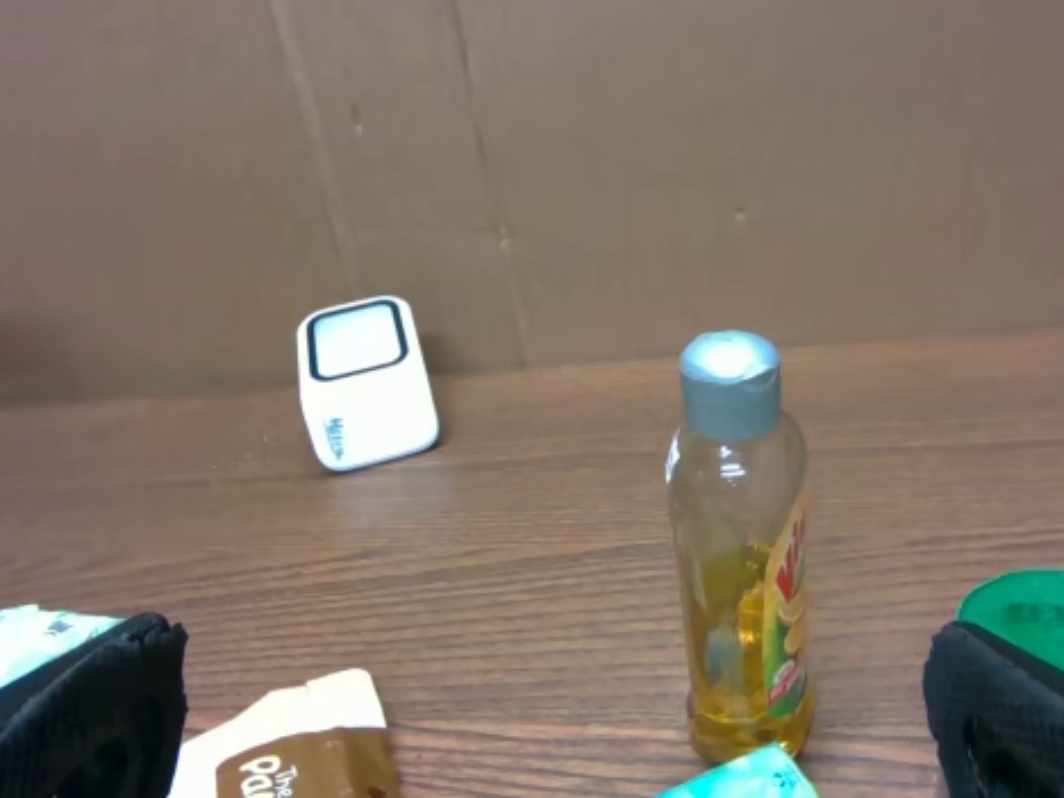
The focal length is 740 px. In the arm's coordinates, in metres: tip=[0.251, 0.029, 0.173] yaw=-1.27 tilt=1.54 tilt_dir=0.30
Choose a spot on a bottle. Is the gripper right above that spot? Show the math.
Bottle: at (740, 446)
Spot straight below the gripper: below the image
Offset right in the image ≈ 0.044 m
Offset up in the image ≈ 0.127 m
Image right, in the arm's axes = (cos(yaw), sin(yaw)) = (cos(-1.27), sin(-1.27)) = (0.296, -0.955)
Image up, in the arm's axes = (-sin(yaw), cos(yaw)) = (0.955, 0.296)
Move = offset right * image right + offset up * image up = 0.044 * (0.296, -0.955) + 0.127 * (0.955, 0.296) = (0.134, -0.004) m
Goal = tip + move = (0.251, 0.029) + (0.134, -0.004) = (0.385, 0.025) m
Distance to move = sqrt(0.134^2 + (-0.004)^2) = 0.134 m
Lined up (within 0.02 m)? 0.134 >= 0.02, so no
